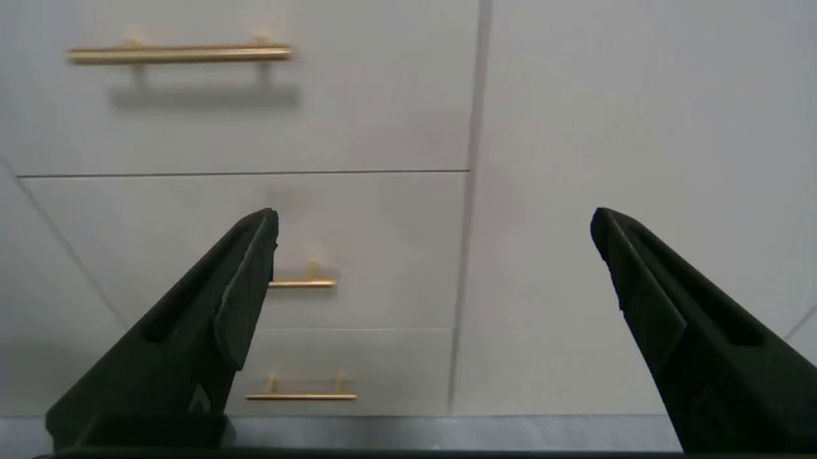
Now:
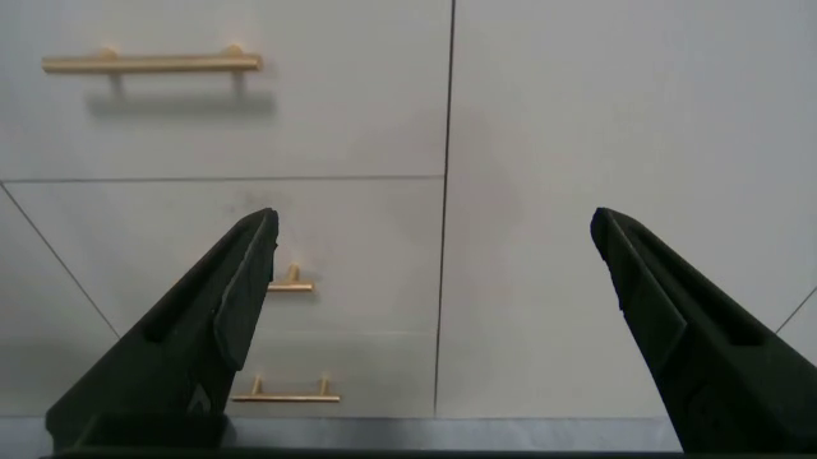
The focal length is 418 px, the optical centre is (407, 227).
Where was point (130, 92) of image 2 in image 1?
[154, 84]
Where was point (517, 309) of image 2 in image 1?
[535, 305]
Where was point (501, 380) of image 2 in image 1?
[515, 377]
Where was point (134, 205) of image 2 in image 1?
[153, 201]
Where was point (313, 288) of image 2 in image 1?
[332, 285]
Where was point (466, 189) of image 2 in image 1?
[490, 183]
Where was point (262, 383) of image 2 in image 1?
[276, 381]
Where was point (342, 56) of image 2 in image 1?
[371, 47]
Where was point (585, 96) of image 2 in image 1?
[614, 88]
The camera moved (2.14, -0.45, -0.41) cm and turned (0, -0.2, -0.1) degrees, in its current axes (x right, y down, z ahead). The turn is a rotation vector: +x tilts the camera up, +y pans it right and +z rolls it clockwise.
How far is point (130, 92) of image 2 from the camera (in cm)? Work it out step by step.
In image 1: (154, 84)
Lens distortion: small
With the camera's turn undone = (154, 84) rotated by (0, 0.2, 0.1) degrees = (156, 84)
Shift in x = 156 - 130 = 26 px
Pixels from centre = 156 - 407 = -251 px
Depth = (focal length * move right - pixels from centre * move ahead) / shift = (418 * 2.14 - (-251) * (-0.41)) / 26 = (894.52 - 102.91) / 26 = 791.61 / 26 = 30.4 cm
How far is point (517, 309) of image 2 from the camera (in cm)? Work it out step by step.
In image 1: (535, 305)
Lens distortion: small
With the camera's turn undone = (535, 305) rotated by (0, 0.2, 0.1) degrees = (536, 305)
Shift in x = 536 - 517 = 19 px
Pixels from centre = 536 - 407 = 129 px
Depth = (focal length * move right - pixels from centre * move ahead) / shift = (418 * 2.14 - 129 * (-0.41)) / 19 = (894.52 - (-52.89)) / 19 = 947.41 / 19 = 49.9 cm
